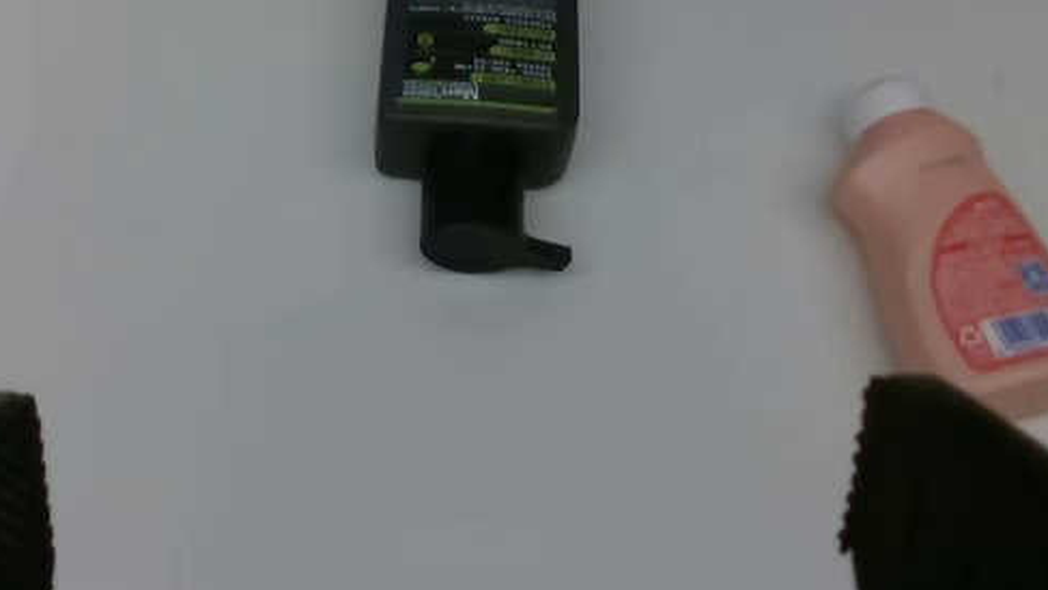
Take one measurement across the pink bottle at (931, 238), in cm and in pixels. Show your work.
Physical size ≈ 11.2 cm
Edges: (853, 107), (1035, 411)
Size in pixels = √((1035 − 853)² + (411 − 107)²) = 354 px
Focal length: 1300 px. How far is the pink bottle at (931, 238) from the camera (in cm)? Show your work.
Distance from the camera = focal length × physical size / size in pixels = 1300 × 11.2 / 354 = 41.1 cm
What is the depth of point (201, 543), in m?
0.359
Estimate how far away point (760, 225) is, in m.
0.429
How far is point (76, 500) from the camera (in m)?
0.363
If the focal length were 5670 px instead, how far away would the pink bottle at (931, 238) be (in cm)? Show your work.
Distance from the camera = focal length × physical size / size in pixels = 5670 × 11.2 / 354 = 179.4 cm
